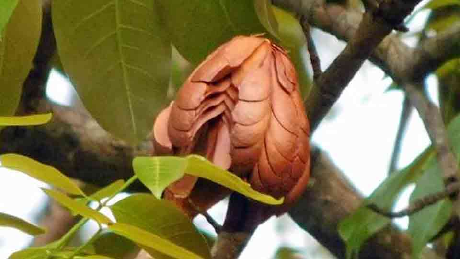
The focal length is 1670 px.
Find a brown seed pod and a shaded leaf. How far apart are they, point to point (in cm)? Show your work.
Brown seed pod: pixel (242, 118), depth ≈ 104.7 cm
Shaded leaf: pixel (225, 179), depth ≈ 99.6 cm
Offset across the image ≈ 3.8 cm
Depth offset = 104.7 - 99.6 = 5.1 cm
Total distance = sqrt(offset across the image^2 + depth offset^2) = sqrt(3.8^2 + 5.1^2) = 6.4 cm
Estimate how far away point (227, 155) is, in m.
1.05
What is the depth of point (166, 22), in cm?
131.8
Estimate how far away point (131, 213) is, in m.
1.05
